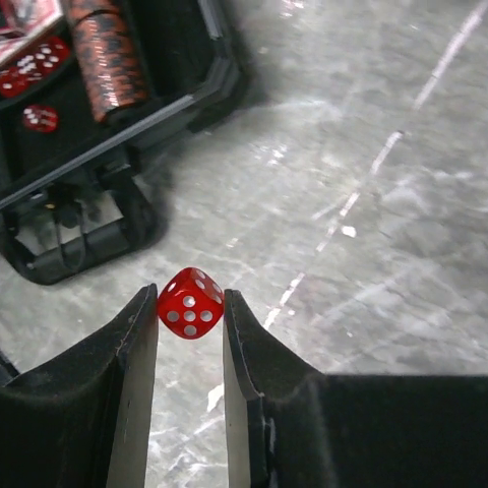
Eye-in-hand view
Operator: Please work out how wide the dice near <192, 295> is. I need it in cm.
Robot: approximately 2.0 cm
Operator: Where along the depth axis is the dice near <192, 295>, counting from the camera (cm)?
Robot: approximately 14.2 cm
